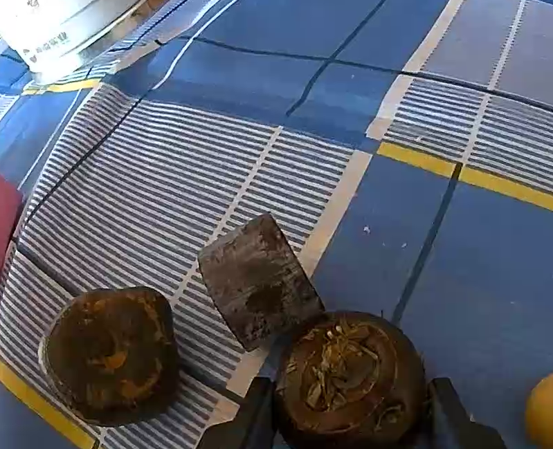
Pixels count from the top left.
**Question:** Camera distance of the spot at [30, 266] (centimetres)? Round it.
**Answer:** Maybe 17 cm.

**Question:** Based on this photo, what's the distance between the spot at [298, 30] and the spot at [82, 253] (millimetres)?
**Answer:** It comes to 165 mm.

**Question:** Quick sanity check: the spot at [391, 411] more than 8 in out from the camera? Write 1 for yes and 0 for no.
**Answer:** 0

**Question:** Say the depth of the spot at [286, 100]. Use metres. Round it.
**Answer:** Approximately 0.20 m.

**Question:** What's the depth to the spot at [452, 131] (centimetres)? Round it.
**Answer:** That's 16 cm.

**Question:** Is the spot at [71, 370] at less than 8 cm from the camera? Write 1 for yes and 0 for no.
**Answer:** 0

